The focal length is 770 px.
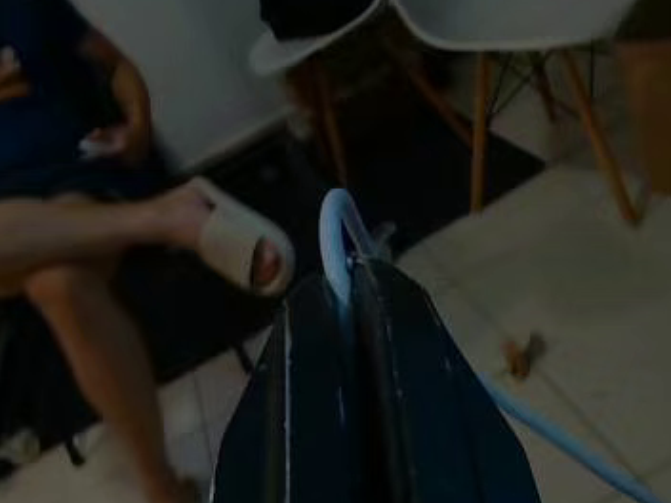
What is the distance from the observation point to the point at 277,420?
0.076 meters

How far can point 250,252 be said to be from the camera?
3.486ft

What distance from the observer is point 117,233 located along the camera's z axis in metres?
1.117

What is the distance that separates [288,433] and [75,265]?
1115 millimetres

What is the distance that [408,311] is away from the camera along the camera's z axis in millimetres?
90

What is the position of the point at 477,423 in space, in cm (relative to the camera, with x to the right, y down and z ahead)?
(1.3, 1.6, 7.7)

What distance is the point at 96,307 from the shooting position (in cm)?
113.4

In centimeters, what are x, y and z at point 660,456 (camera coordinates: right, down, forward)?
(40.3, 25.2, 101.8)

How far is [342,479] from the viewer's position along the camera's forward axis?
0.071 metres

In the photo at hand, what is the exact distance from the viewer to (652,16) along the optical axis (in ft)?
2.724

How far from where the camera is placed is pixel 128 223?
1.118 m

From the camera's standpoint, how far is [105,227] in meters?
1.114

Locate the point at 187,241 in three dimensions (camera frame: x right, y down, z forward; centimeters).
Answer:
(-21.3, -1.6, 110.7)
